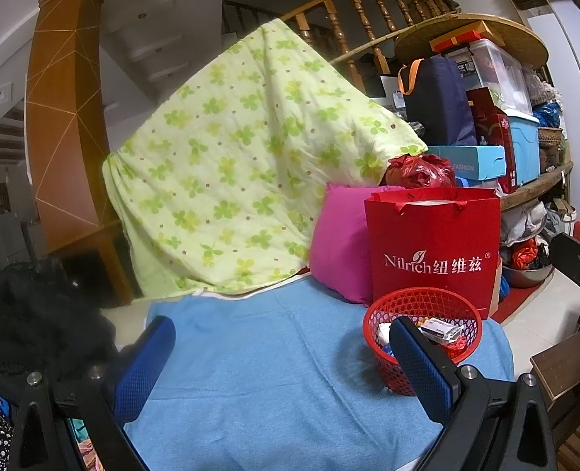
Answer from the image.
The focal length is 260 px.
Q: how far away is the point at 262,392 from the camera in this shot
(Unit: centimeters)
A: ~48.8 cm
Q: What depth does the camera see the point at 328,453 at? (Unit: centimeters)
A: ~31.0 cm
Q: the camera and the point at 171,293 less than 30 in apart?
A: no
